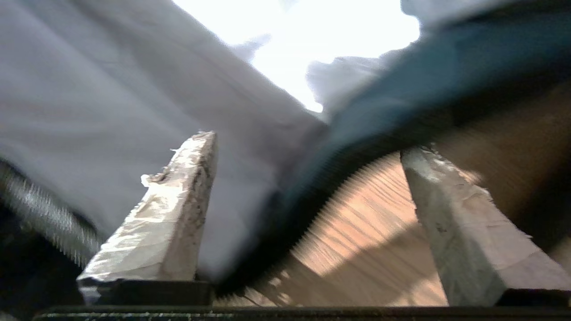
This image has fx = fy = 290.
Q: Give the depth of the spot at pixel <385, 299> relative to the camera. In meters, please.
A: 0.47 meters
